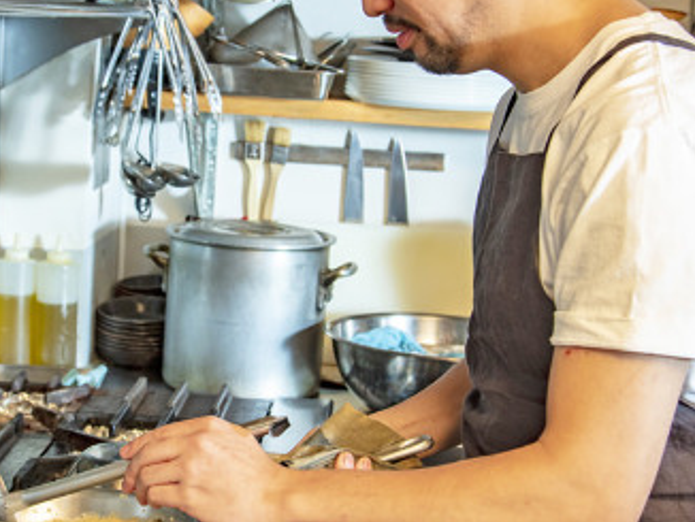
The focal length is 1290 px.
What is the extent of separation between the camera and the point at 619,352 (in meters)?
1.00

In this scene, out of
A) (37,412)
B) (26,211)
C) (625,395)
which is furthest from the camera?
(26,211)

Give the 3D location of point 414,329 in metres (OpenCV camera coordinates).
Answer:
(0.13, 0.13, 2.51)

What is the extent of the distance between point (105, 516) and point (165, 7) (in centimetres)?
95

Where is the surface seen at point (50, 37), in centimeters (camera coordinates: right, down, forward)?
(-53, -40, 227)

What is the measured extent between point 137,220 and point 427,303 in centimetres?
64

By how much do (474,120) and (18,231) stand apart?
88cm

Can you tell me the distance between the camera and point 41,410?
1.95 m

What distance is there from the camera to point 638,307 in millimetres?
988

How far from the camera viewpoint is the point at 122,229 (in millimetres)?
2723

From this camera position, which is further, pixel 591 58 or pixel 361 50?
pixel 361 50

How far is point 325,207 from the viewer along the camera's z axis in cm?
275

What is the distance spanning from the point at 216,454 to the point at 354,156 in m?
1.60

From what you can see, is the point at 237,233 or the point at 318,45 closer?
the point at 237,233

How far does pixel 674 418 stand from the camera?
1188 mm

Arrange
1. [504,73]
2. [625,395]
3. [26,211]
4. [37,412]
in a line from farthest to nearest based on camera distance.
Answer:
[26,211], [37,412], [504,73], [625,395]

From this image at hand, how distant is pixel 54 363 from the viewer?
2297 millimetres

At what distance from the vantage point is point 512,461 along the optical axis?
3.40ft

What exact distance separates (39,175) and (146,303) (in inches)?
13.2

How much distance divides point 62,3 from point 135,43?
640 mm

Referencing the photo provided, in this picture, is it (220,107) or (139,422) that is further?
(220,107)

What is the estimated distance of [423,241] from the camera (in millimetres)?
2743

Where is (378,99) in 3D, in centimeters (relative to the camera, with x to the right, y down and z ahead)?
(6, -31, 245)
